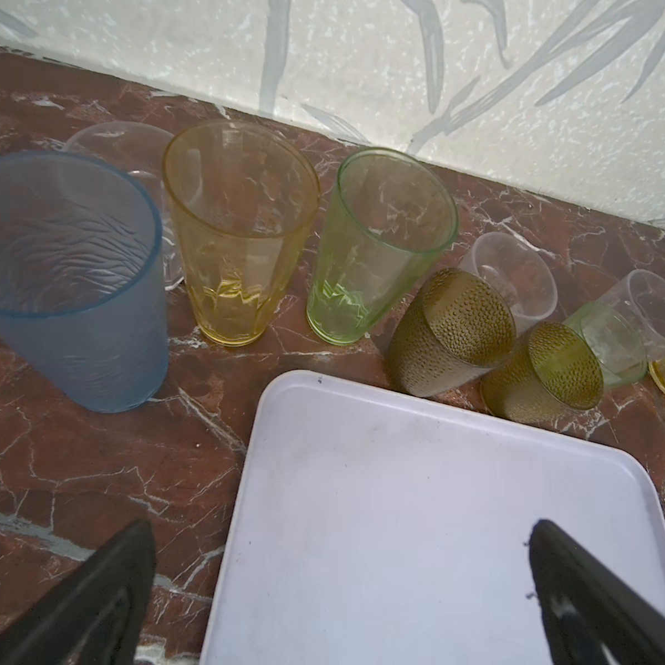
Question: Identify whether the tray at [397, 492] is left or right of the gripper in the image.
Answer: right

Question: how far do I still have to push forward to be even with the tray
(Unit: mm) Leave out the unit.
Answer: 143

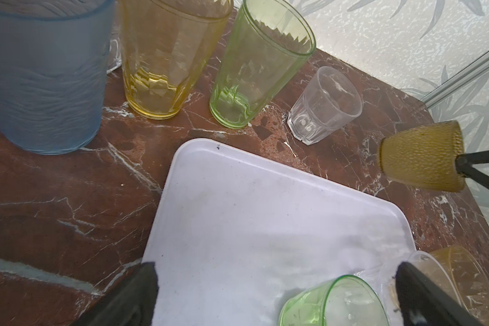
Question: Identify whether the tray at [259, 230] is left or right of the gripper in the image.
Answer: left

Question: how far do I still have to push forward to be even with the tray
(Unit: mm) Leave out the unit.
Answer: 133

